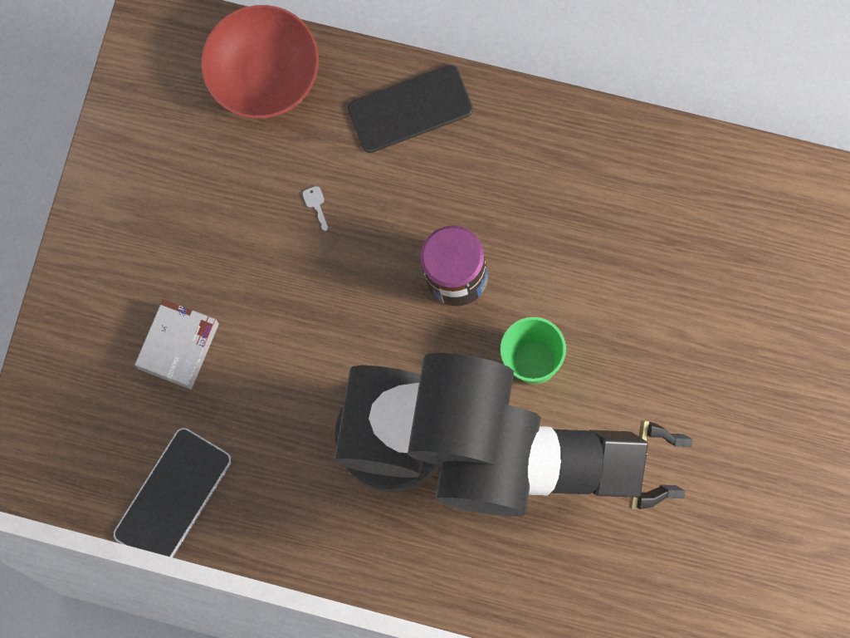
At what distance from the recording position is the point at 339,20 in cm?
406.7

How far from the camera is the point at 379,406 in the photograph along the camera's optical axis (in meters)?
3.04

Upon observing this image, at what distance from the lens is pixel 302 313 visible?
3.25 metres

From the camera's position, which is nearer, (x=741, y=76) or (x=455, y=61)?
(x=455, y=61)

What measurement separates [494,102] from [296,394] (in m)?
0.43

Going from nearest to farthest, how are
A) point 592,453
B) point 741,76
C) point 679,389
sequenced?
point 592,453
point 679,389
point 741,76

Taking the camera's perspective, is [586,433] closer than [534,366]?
Yes

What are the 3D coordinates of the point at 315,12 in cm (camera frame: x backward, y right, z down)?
(-407.2, -16.6, -46.2)

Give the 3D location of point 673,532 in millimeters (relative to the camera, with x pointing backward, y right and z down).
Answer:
(-3162, 291, 251)

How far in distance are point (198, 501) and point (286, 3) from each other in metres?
1.12

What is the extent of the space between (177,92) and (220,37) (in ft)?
0.29

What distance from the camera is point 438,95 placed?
10.778 feet

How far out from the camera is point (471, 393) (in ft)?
9.53

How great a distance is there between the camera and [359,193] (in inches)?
128.92

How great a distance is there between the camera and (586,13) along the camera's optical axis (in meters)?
4.04

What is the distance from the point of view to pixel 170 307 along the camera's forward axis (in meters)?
3.23

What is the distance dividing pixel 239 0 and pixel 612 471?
4.454ft
